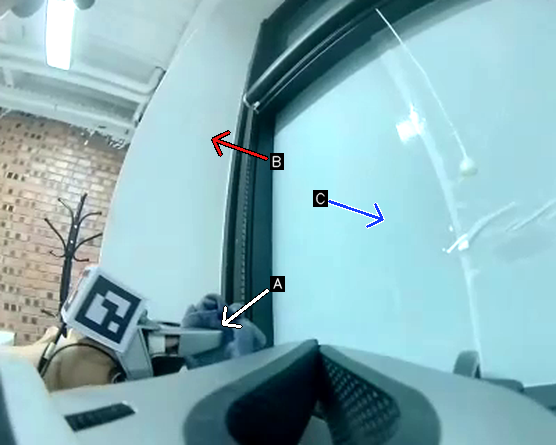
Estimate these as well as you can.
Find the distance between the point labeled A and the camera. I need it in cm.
about 27.2 centimeters
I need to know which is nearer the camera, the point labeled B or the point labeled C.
the point labeled C
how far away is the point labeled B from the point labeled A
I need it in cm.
about 51.1 centimeters
